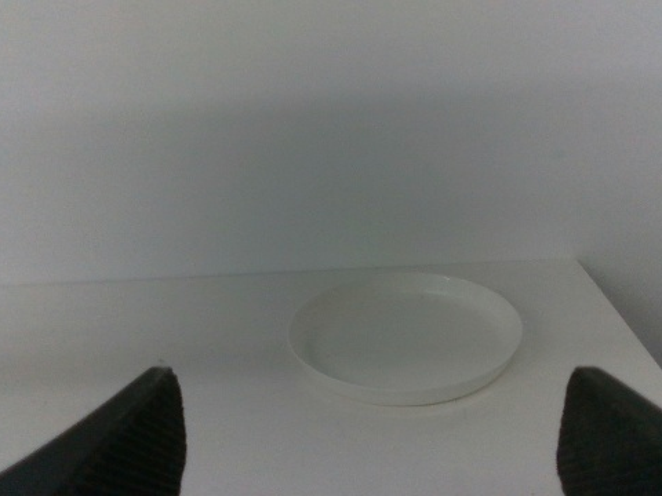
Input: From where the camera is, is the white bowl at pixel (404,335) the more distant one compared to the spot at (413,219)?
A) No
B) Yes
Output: A
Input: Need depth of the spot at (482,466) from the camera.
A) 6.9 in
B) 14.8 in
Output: B
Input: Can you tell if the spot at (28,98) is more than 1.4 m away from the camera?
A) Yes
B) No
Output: B
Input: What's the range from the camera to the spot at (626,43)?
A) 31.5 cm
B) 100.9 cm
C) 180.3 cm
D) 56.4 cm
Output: D
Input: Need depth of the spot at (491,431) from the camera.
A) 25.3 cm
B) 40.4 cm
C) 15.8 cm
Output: B
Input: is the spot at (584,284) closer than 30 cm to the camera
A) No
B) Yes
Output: A
